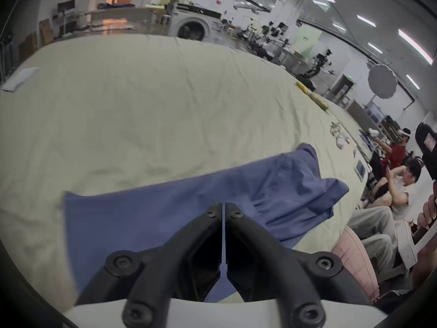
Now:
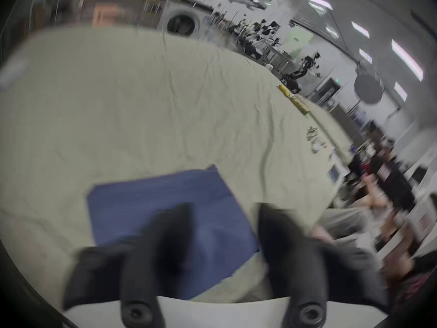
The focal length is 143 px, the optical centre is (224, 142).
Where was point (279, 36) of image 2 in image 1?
[288, 37]
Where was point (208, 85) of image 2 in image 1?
[226, 81]
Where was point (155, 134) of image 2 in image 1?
[173, 127]
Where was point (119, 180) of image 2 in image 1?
[131, 178]
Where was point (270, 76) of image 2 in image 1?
[286, 74]
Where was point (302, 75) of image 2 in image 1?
[315, 74]
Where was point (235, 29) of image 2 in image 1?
[244, 34]
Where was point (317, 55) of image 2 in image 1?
[328, 52]
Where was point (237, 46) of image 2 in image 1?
[248, 50]
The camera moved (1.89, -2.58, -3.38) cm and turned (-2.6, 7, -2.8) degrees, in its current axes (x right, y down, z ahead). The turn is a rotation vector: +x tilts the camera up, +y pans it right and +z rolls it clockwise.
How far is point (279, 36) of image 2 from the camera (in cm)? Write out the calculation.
Same point in image 1: (288, 37)
Lens distortion: too large to triangulate
Estimated depth ≈ 561.6 cm
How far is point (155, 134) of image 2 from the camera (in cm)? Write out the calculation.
Same point in image 1: (173, 127)
Lens distortion: too large to triangulate
Estimated depth ≈ 26.6 cm
